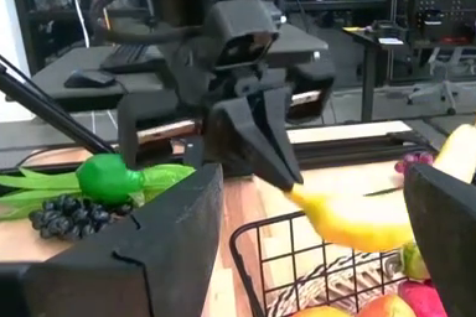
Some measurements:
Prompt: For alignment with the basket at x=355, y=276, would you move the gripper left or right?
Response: That's right.

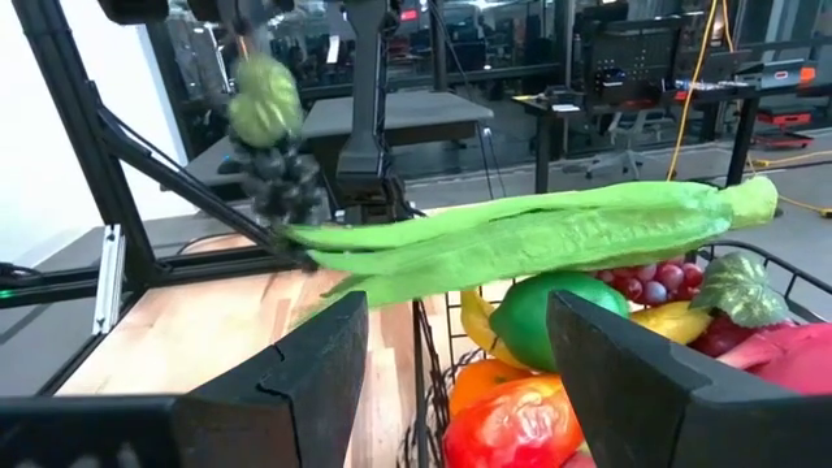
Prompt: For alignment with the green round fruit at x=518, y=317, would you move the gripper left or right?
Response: That's right.

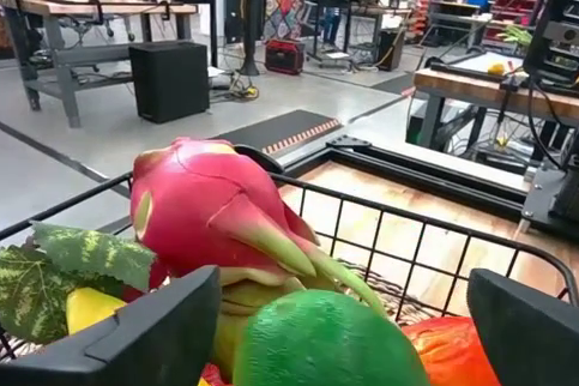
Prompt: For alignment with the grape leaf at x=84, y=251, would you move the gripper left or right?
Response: That's left.

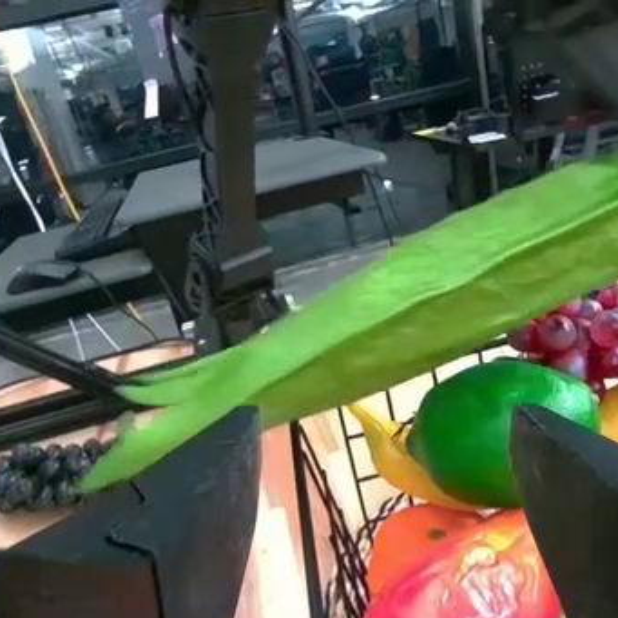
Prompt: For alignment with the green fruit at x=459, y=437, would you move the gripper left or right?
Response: That's right.

